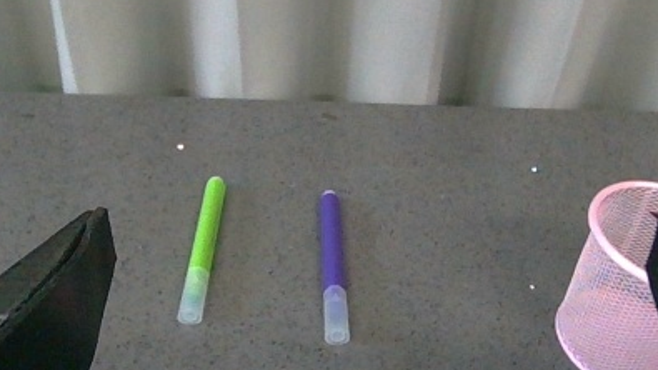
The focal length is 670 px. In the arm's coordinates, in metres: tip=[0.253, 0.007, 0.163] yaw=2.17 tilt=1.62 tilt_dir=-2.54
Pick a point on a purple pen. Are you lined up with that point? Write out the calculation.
Purple pen: at (335, 297)
Spot straight below the gripper: below the image
Gap right in the image ≈ 0.013 m
Gap up in the image ≈ 0.243 m
Image right, in the arm's axes = (cos(yaw), sin(yaw)) = (cos(2.17), sin(2.17)) = (-0.564, 0.826)
Image up, in the arm's axes = (-sin(yaw), cos(yaw)) = (-0.826, -0.564)
Move = gap right · image right + gap up · image up = 0.013 · (-0.564, 0.826) + 0.243 · (-0.826, -0.564) = (-0.208, -0.126) m
New position = tip + move = (0.253, 0.007) + (-0.208, -0.126) = (0.045, -0.119) m
Distance to move = √((-0.208)² + (-0.126)²) = 0.243 m
Lined up (within 0.02 m)? 0.243 ≥ 0.02, so no
